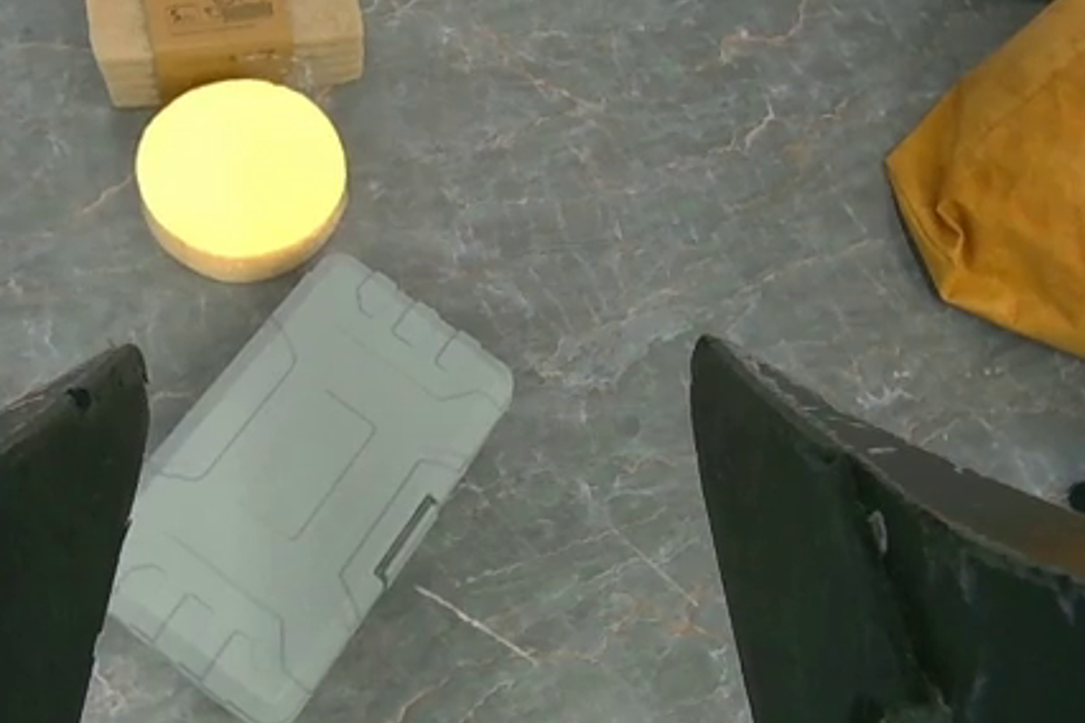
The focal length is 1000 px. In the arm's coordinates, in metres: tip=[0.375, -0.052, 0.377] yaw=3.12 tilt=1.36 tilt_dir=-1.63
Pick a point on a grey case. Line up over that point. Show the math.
Grey case: at (309, 469)
Going straight down, the gripper lands at: (316, 634)
Offset right in the image ≈ -0.007 m
Offset up in the image ≈ 0.070 m
Image right, in the arm's axes = (cos(yaw), sin(yaw)) = (cos(3.12), sin(3.12)) = (-1.000, 0.022)
Image up, in the arm's axes = (-sin(yaw), cos(yaw)) = (-0.022, -1.000)
Move = offset right × image right + offset up × image up = -0.007 × (-1.000, 0.022) + 0.070 × (-0.022, -1.000) = (0.005, -0.070) m
Goal = tip + move = (0.375, -0.052) + (0.005, -0.070) = (0.380, -0.122) m
Length of the move = √(0.005² + (-0.070)²) = 0.070 m
Lined up before moving (within 0.02 m)? 0.070 ≥ 0.02, so no
